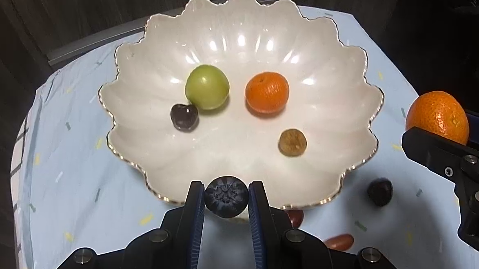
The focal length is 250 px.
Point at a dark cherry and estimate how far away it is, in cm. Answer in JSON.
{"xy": [380, 192], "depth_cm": 21.1}
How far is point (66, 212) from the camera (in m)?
0.224
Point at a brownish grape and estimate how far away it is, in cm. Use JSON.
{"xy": [292, 142], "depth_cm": 23.9}
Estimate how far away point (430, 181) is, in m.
0.223
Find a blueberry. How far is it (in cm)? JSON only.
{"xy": [226, 198], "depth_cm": 11.6}
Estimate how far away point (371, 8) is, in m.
0.644
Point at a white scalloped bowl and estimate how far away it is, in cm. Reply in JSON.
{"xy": [331, 77], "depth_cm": 28.3}
